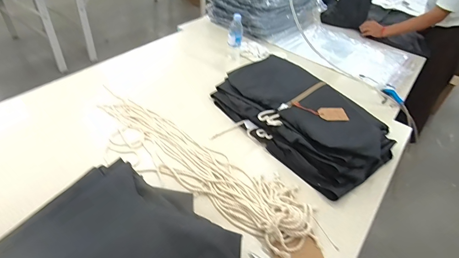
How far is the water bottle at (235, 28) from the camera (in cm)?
131.1
